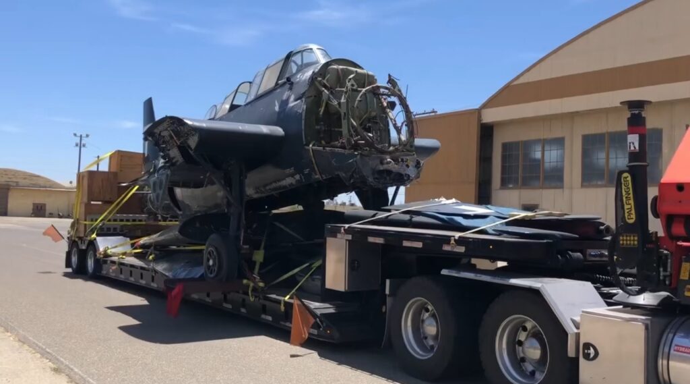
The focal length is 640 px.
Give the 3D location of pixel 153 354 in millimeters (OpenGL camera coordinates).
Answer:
(-2246, -1903, -7535)

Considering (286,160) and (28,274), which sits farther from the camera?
(28,274)

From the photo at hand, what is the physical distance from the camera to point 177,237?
12.8 metres

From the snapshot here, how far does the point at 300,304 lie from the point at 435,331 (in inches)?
74.3

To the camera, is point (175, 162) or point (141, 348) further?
point (175, 162)

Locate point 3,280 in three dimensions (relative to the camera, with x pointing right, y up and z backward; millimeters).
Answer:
(-7615, -1966, -14320)

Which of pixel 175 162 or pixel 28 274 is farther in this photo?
pixel 28 274

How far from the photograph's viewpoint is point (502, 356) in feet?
18.7

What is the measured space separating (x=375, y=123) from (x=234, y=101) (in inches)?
138

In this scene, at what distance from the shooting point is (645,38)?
19.9 metres

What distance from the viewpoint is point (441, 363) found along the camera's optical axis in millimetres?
6211

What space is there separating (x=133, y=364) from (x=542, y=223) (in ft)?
15.3

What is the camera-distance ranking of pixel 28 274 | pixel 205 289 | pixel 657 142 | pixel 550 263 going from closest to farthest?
1. pixel 550 263
2. pixel 205 289
3. pixel 28 274
4. pixel 657 142

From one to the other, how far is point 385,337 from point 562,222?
93.2 inches

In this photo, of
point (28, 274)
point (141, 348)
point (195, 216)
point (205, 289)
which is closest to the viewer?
point (141, 348)

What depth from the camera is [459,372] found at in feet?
20.7

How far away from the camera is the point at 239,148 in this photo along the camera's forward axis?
32.1ft

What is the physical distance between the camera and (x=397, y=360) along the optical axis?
274 inches

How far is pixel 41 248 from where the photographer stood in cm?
2522

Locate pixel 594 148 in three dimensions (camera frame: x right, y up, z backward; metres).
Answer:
(8.37, 1.45, -21.56)

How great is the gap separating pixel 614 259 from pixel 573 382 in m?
1.02

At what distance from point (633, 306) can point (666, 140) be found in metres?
16.1

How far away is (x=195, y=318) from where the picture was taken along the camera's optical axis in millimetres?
10203
